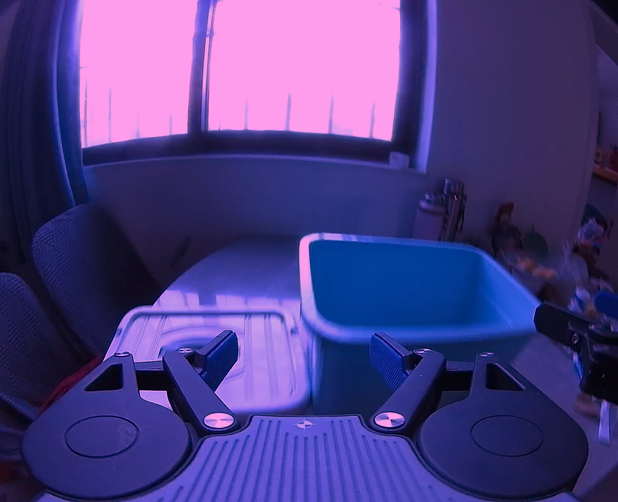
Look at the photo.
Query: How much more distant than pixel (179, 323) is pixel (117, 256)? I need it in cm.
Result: 34.9 cm
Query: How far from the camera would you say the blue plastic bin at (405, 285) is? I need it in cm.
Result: 44.8 cm
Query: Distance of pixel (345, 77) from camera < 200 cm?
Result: yep
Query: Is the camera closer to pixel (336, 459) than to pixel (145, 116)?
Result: yep
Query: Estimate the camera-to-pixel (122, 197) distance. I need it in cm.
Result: 81.9 cm
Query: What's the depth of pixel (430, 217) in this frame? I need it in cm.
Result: 72.7 cm
